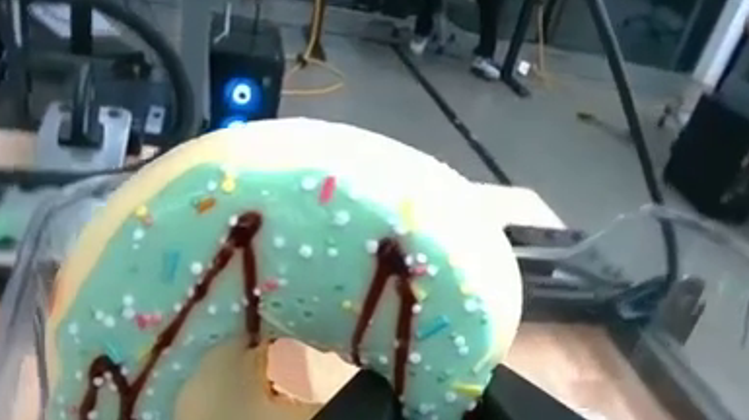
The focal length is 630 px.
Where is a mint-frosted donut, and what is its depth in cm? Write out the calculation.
Position in the image: (298, 232)
Endpoints: (58, 276), (482, 386)
Size in the image = √((482 - 58)² + (386 - 276)²) = 438 px
Physical size ≈ 6.5 cm
Distance = focal length · physical size / size in the image = 630 · 6.5 / 438 = 9.3 cm
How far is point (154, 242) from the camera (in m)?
0.088
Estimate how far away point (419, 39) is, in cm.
417.0
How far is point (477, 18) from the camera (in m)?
4.110
